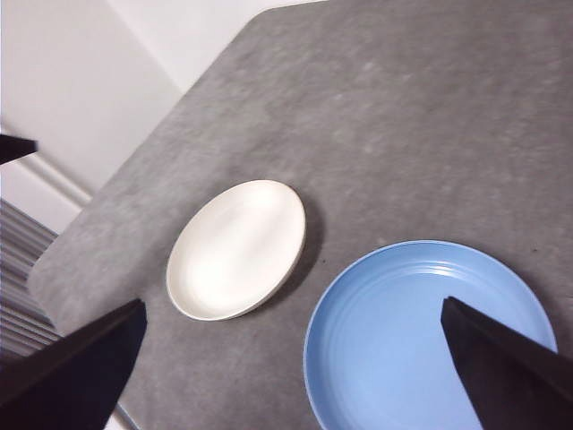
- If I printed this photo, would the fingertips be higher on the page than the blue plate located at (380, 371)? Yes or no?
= Yes
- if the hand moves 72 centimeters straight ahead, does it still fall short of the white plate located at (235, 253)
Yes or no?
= No
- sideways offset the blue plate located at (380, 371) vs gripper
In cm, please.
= 8 to the right
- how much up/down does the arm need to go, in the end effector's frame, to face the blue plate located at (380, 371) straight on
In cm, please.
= 18 down
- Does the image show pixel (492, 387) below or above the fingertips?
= Below
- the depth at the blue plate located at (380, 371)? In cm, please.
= 35
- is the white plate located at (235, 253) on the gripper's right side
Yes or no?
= No
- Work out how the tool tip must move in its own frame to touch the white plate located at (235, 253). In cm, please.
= 7 to the left, 16 down, 36 forward
